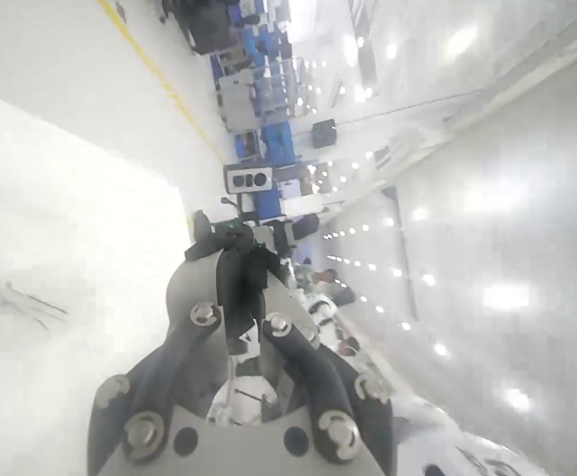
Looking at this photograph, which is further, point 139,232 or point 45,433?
point 139,232

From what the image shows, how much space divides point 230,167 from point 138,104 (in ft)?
7.32

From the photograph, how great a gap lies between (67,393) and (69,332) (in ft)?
0.27

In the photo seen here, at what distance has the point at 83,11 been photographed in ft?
4.90

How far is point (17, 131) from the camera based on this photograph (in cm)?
31.5

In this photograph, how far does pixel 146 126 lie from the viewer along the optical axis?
2052mm

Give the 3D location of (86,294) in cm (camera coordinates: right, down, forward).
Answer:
(-33.2, 9.2, 36.7)

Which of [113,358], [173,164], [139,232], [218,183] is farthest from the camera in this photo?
[218,183]

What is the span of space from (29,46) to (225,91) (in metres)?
4.16

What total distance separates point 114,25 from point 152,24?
915mm

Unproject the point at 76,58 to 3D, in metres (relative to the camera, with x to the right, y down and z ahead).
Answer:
(-1.201, -1.011, 1.357)

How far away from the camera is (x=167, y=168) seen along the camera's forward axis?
2.31 m

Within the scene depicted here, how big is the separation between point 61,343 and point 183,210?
2.027ft

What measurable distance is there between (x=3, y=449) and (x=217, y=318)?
35.8 centimetres

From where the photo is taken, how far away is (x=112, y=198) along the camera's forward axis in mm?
492

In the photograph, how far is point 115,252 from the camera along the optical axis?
1.512 ft

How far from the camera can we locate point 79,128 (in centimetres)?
126.8

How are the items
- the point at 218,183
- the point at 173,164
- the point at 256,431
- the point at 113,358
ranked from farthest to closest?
1. the point at 218,183
2. the point at 173,164
3. the point at 113,358
4. the point at 256,431

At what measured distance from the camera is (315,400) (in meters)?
0.07

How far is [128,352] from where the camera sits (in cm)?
43.3

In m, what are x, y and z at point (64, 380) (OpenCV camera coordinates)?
(-0.310, 0.197, 0.295)

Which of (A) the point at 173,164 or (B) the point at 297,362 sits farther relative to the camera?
(A) the point at 173,164

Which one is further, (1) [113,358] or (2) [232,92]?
(2) [232,92]
